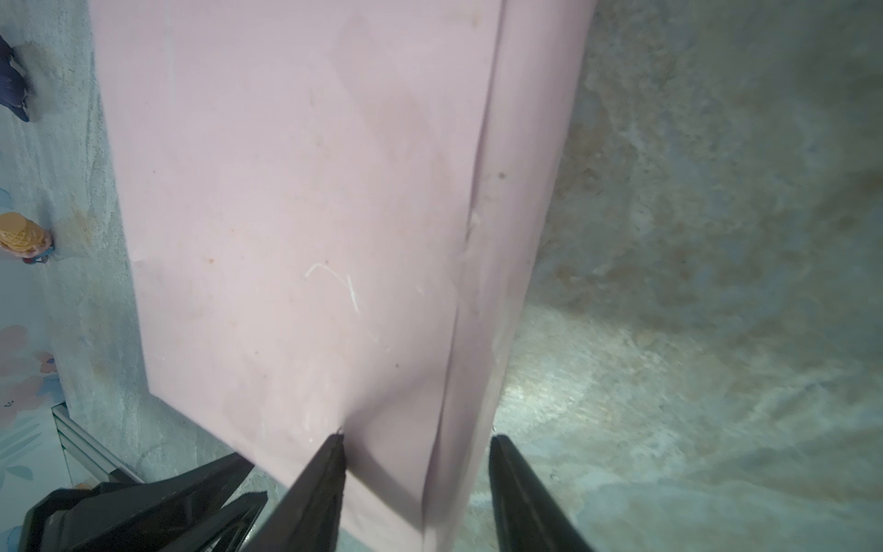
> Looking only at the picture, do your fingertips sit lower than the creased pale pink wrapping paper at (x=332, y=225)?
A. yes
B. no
A
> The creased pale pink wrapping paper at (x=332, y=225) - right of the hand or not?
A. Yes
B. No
B
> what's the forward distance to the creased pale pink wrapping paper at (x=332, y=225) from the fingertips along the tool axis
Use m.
0.013 meters
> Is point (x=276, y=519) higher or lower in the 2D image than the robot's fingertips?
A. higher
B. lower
B
